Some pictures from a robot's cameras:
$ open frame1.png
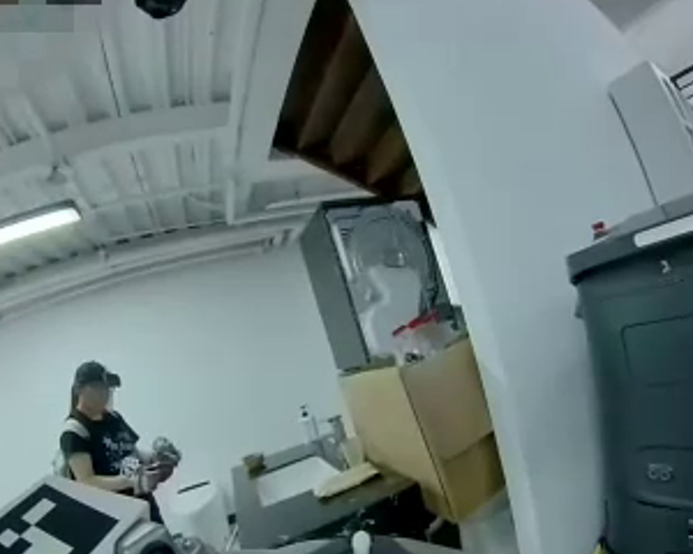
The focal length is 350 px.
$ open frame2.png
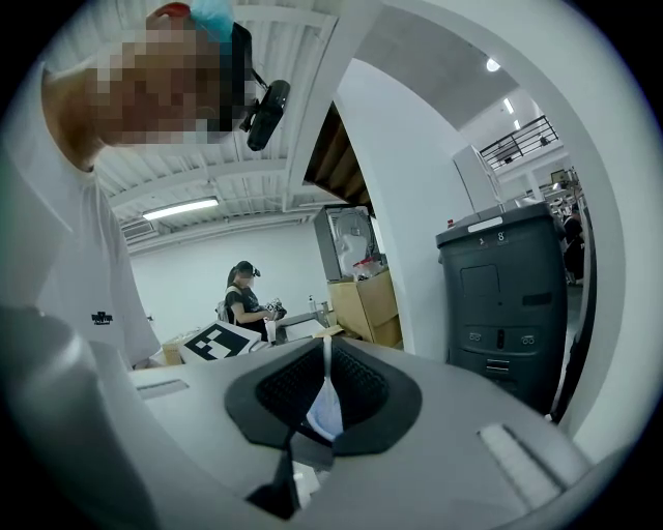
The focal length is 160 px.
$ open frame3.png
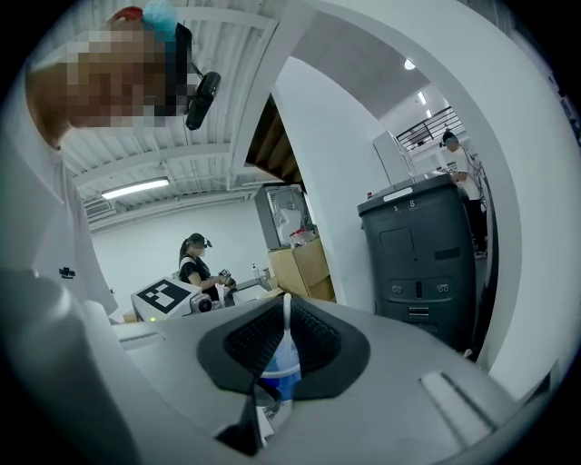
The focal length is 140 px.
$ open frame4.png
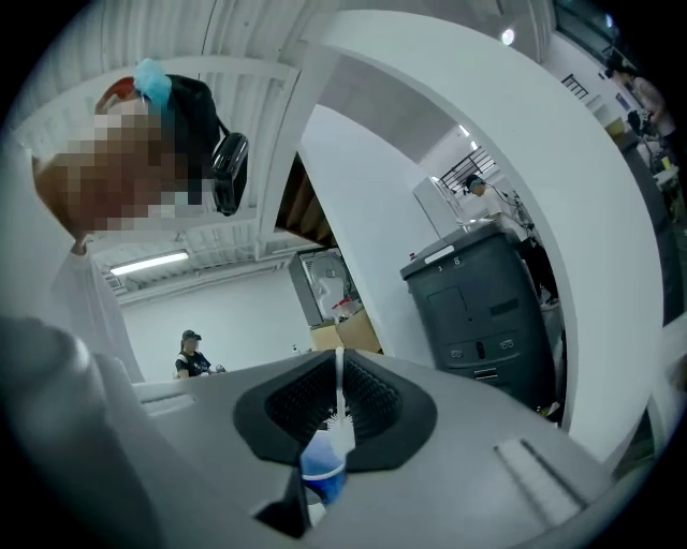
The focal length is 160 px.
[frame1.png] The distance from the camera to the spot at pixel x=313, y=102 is 6.5 ft.
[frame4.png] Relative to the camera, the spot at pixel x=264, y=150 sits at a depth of 3.9 ft.
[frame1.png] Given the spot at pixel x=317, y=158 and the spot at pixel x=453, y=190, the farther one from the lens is the spot at pixel x=317, y=158.
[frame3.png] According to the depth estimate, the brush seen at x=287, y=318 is 0.3 ft from the camera.
